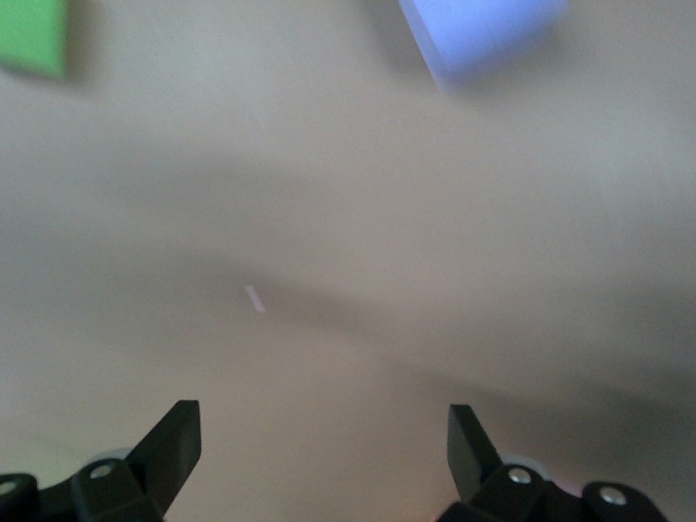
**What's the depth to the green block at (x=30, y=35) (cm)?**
About 28.6 centimetres

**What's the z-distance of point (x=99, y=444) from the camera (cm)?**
About 35.8 centimetres

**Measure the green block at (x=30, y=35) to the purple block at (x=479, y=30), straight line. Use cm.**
About 29.7 centimetres

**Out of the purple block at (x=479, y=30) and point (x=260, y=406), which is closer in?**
The purple block at (x=479, y=30)

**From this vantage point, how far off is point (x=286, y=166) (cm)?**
About 28.2 centimetres

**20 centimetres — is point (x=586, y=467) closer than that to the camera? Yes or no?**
No

